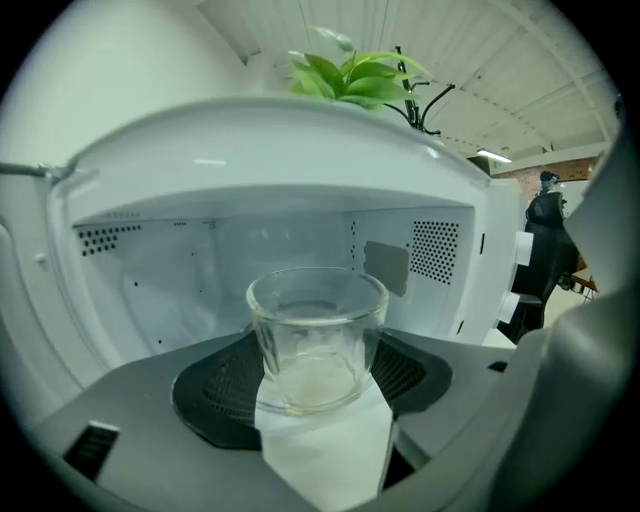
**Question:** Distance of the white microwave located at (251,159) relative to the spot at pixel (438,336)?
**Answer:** 9.3 in.

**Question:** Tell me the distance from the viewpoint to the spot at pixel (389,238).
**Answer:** 8.6 in.

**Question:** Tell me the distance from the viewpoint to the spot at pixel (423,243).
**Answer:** 6.4 in.

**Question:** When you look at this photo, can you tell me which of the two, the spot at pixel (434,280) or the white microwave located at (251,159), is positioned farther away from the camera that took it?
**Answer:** The spot at pixel (434,280).

